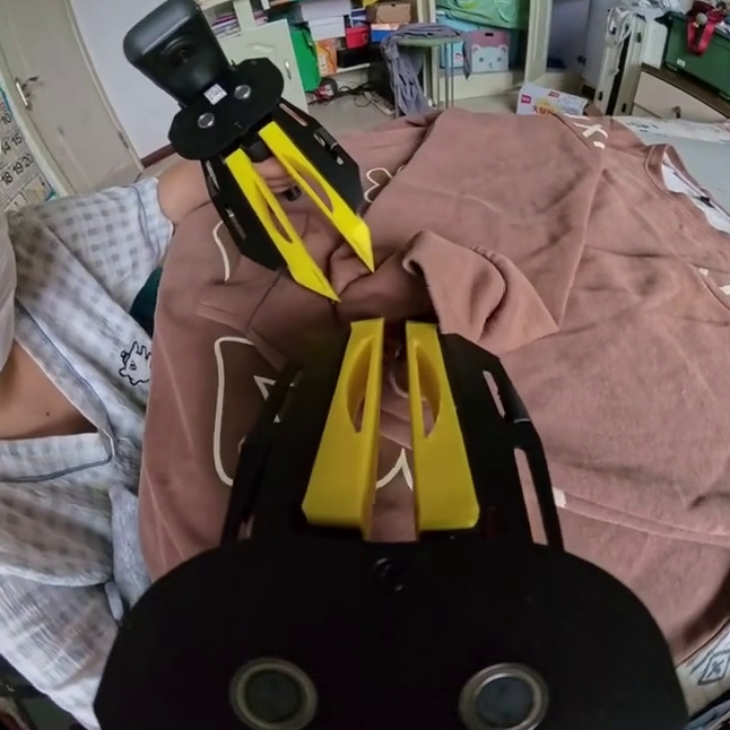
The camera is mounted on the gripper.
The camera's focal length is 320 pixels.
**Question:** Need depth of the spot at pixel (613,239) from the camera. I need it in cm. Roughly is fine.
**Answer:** 22cm

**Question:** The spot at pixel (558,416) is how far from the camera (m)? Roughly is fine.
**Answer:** 0.17m

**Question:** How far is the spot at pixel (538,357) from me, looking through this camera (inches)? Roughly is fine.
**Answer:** 7in

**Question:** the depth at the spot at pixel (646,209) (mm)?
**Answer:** 239mm

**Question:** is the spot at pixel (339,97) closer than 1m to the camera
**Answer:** No

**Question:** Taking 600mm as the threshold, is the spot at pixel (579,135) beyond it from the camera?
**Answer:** No

